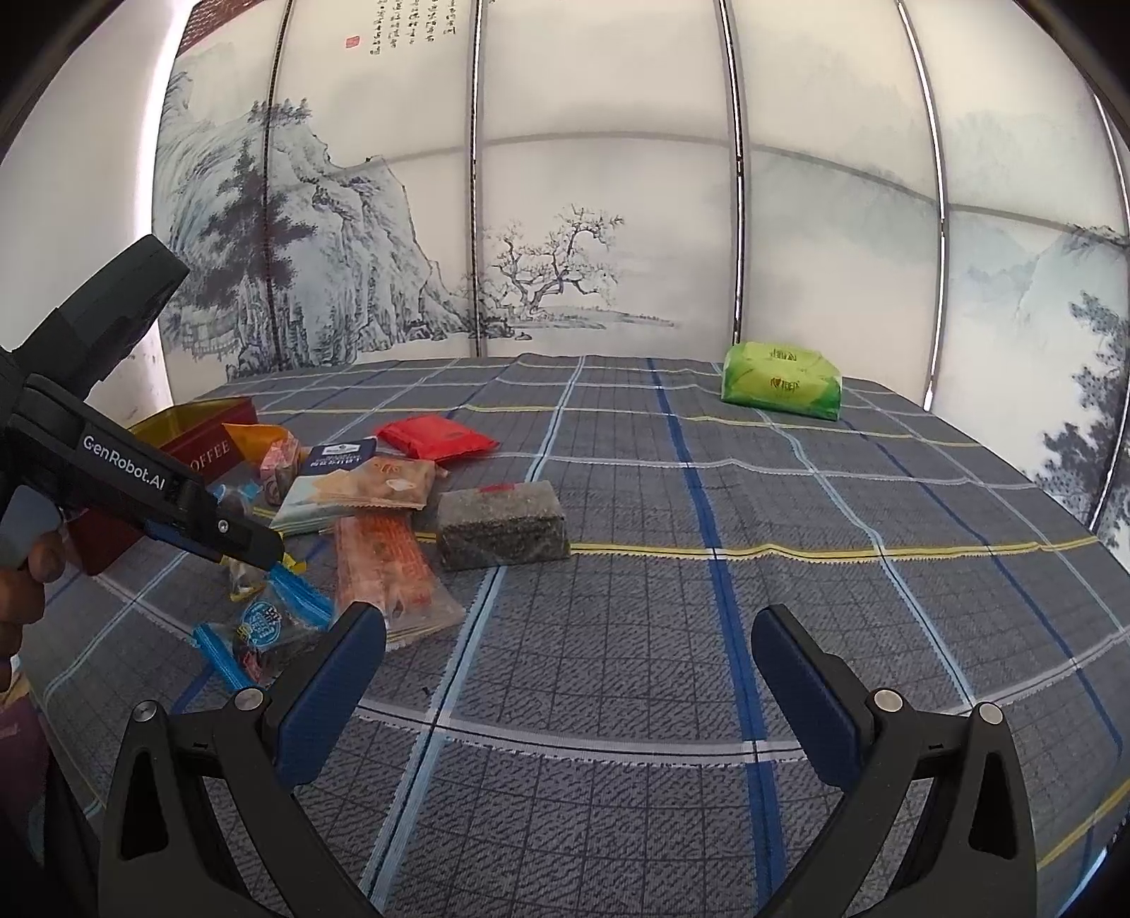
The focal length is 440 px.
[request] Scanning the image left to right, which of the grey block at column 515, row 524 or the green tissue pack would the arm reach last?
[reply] the green tissue pack
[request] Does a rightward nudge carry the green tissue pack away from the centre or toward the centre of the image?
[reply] away from the centre
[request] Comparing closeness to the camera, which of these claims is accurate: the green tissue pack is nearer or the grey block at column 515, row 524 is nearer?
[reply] the grey block is nearer
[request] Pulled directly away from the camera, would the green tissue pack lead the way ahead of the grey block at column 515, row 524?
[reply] yes
